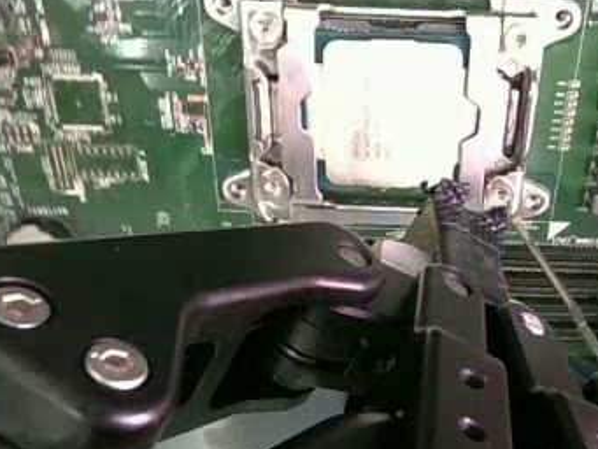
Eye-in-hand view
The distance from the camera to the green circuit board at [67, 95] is 8.6 in.
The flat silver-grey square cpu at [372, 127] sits 8.0 in from the camera.
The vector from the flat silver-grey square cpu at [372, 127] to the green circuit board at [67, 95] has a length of 3.6 in.
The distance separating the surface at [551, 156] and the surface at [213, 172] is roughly 4.1 in.
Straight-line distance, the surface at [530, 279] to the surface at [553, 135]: 1.9 in.
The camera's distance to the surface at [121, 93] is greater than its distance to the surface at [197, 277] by 4.9 in.
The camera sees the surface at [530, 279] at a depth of 8.8 in.
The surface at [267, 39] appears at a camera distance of 7.7 in.
